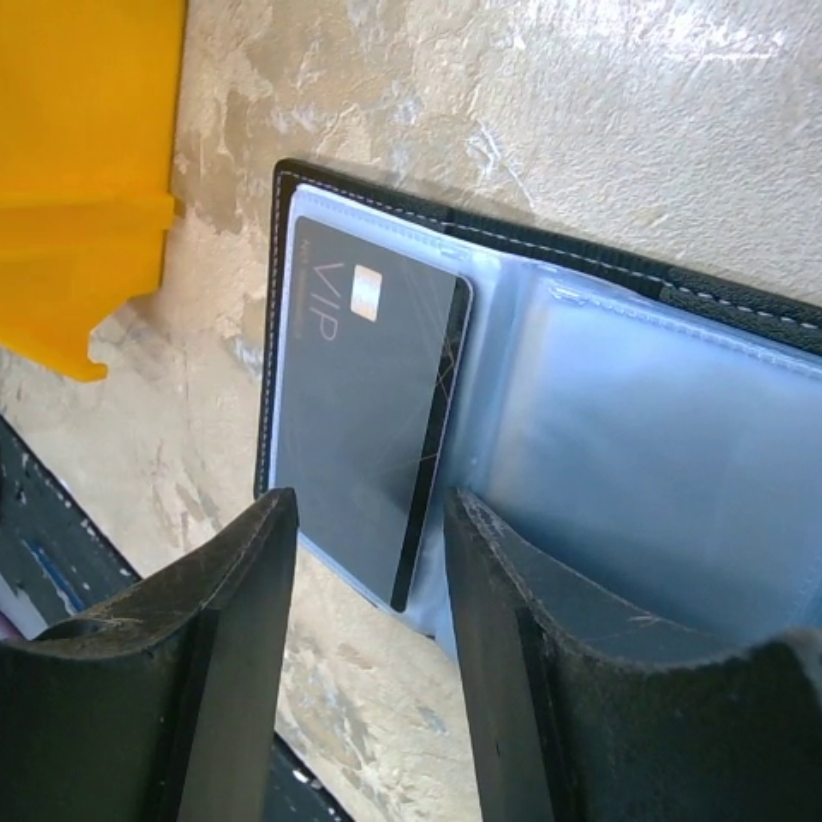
Farther from the gripper's fingertips: the thin credit card or the yellow bin at pixel <19, 115>? Answer: yellow bin
quick one: does the wallet move right or left to get to the thin credit card? Answer: left
The yellow bin at pixel <19, 115> is fixed. To meet it, should the wallet go farther from the camera or closer to the camera? Reply with one of those two words. Answer: farther
Which way, up or down in the image, would the wallet have to slide to end up at the yellow bin at pixel <19, 115>? Answer: up
